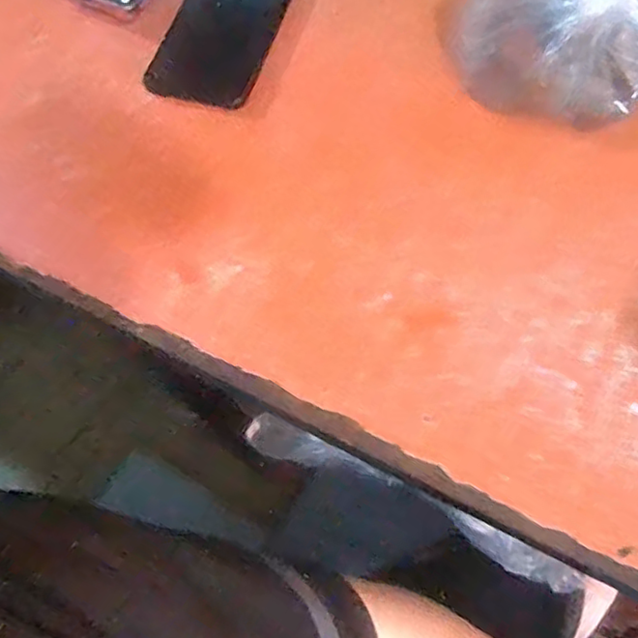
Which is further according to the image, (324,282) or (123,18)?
(123,18)

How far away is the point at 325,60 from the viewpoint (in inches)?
18.69

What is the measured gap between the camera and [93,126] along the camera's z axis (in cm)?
46.8

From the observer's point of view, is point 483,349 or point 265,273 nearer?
point 483,349

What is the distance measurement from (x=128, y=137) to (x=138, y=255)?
0.097 meters

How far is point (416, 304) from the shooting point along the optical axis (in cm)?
39.1

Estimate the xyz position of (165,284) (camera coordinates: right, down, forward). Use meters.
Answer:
(-0.096, -0.022, 0.412)

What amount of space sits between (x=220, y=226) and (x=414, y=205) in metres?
0.131

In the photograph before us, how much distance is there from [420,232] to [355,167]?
0.228 feet

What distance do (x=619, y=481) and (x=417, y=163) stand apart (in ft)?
0.815

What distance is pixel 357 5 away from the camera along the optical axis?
1.654 feet

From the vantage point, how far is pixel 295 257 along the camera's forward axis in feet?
1.360

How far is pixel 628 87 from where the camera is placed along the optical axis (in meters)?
0.409

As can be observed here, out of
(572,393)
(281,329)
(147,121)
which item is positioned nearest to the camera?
(572,393)

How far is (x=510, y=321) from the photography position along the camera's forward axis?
0.380m

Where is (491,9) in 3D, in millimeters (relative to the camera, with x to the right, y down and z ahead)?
(121, -217, 428)

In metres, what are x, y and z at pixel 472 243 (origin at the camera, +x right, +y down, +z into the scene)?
(0.103, -0.051, 0.409)

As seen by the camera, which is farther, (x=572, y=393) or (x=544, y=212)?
(x=544, y=212)

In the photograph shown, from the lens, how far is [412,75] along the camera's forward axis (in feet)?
1.535

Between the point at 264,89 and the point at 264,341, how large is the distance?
0.199 m

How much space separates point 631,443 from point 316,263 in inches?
8.79

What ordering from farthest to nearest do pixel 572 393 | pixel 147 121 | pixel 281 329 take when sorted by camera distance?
pixel 147 121 > pixel 281 329 > pixel 572 393

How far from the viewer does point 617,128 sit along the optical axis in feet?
1.373
